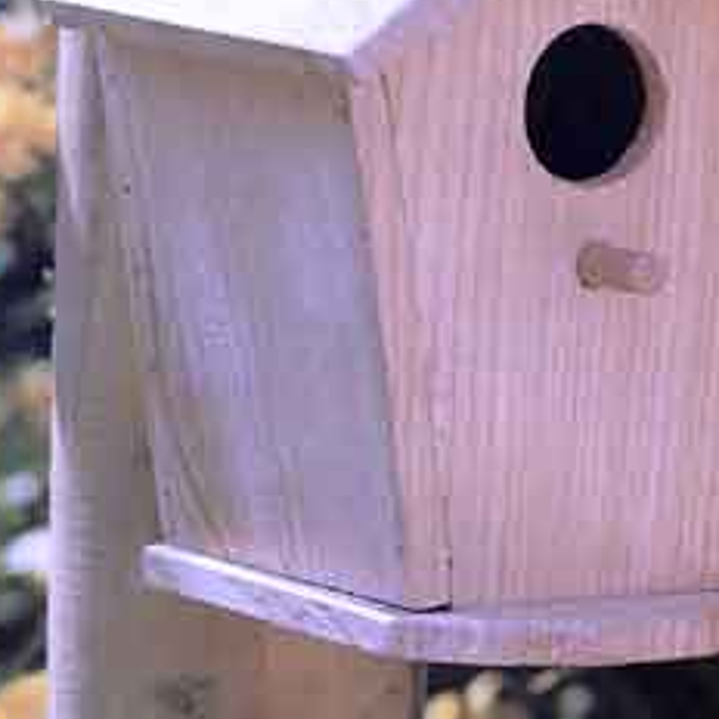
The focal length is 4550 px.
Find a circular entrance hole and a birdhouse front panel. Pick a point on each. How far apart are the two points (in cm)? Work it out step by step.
Circular entrance hole: pixel (587, 103), depth ≈ 122.6 cm
Birdhouse front panel: pixel (587, 178), depth ≈ 122.6 cm
Gap across the image ≈ 2.0 cm
Depth gap = 122.6 − 122.6 = 0.0 cm
Total distance = √(gap across the image² + depth gap²) = √(2.0² + 0.0²) = 2.0 cm
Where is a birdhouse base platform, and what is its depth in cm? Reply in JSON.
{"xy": [478, 627], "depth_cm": 116.7}
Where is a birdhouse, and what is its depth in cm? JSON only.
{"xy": [475, 190], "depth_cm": 117.4}
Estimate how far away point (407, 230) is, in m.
1.159
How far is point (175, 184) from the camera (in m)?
1.218
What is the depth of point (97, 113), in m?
1.243
